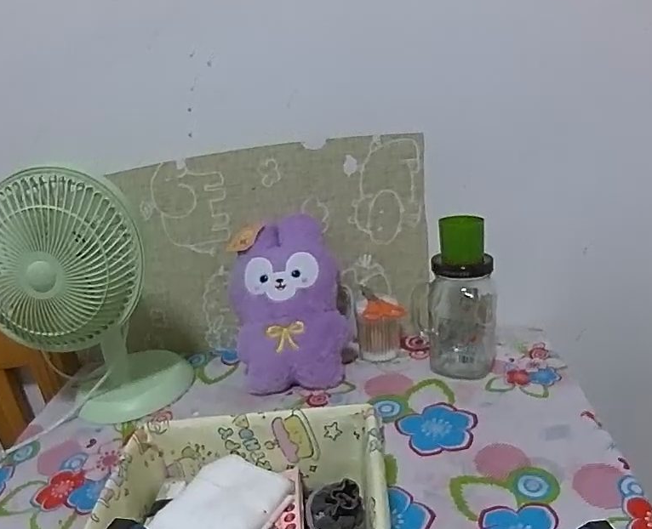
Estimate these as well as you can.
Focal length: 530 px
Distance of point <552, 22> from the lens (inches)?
about 23.8 inches

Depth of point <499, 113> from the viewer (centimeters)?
about 64.7 centimeters

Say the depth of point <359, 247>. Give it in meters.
about 0.710 meters

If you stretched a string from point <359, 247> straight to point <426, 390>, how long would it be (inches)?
about 8.7 inches

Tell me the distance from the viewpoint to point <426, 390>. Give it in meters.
about 0.584 meters

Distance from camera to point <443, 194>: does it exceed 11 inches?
yes

